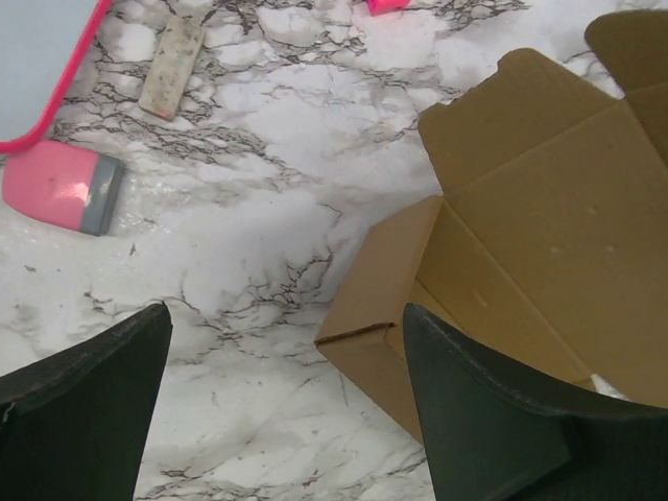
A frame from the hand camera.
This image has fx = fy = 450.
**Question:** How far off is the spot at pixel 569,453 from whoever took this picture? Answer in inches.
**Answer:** 2.3

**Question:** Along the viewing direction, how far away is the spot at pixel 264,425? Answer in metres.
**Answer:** 0.286

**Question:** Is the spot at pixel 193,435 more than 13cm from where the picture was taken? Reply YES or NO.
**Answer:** YES

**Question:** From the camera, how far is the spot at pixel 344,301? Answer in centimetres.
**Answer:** 23.7

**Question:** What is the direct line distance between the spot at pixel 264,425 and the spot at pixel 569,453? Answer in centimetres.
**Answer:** 25.5

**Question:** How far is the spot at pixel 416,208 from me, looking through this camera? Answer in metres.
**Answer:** 0.255

